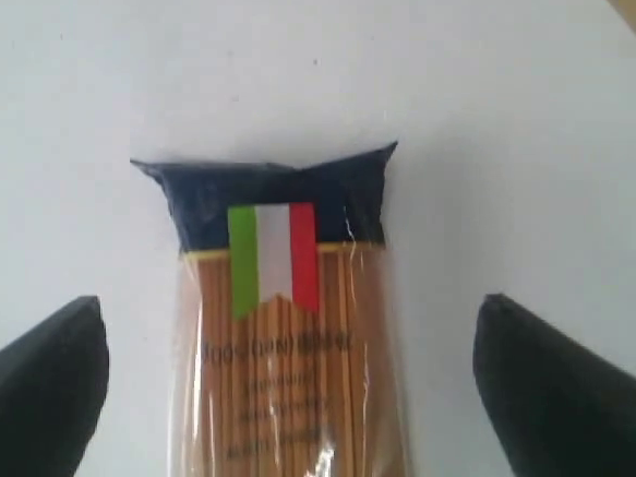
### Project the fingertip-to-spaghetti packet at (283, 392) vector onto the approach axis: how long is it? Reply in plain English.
That'd be 1.5 inches.

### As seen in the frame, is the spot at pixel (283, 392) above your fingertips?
No.

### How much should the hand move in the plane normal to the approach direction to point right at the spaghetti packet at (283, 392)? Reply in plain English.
Correction is 0.1 inches left and 2.0 inches down.

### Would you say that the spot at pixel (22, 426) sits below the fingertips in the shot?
Yes.

